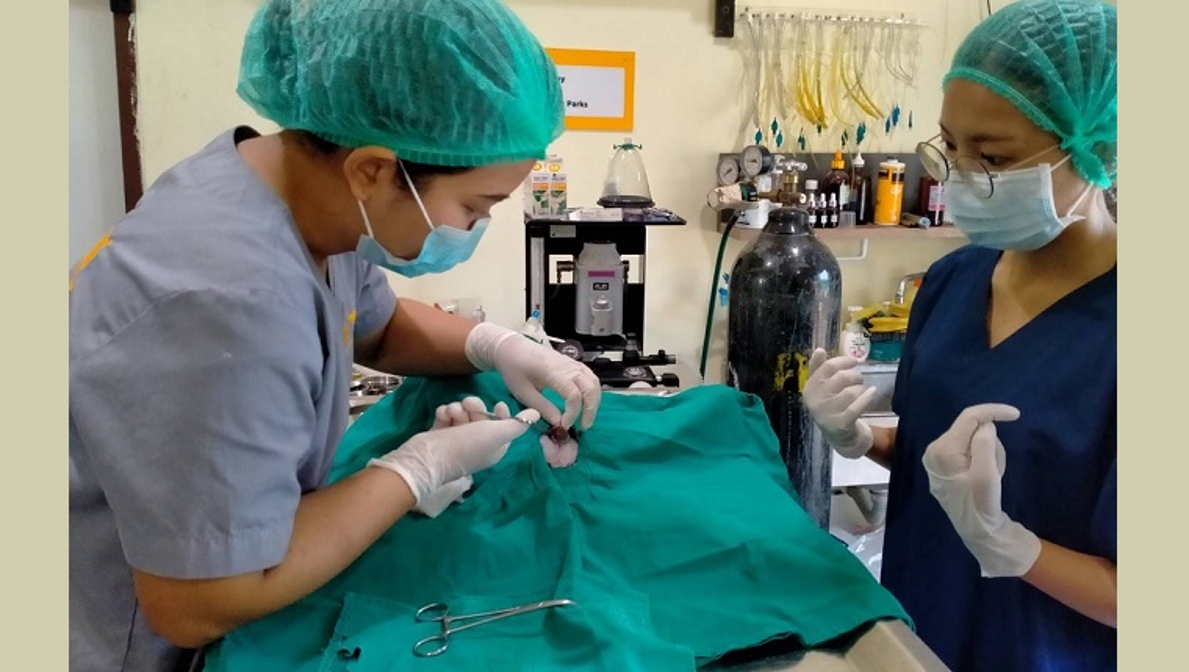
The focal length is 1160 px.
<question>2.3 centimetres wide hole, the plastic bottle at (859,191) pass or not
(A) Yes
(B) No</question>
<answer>(B) No</answer>
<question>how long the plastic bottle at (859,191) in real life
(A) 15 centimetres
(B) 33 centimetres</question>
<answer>(A) 15 centimetres</answer>
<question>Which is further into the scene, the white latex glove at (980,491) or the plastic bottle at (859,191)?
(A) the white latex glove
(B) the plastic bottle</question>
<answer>(B) the plastic bottle</answer>
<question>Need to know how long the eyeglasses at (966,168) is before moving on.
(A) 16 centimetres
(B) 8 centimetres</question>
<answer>(A) 16 centimetres</answer>
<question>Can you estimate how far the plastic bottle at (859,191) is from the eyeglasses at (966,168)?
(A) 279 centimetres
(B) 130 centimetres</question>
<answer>(B) 130 centimetres</answer>
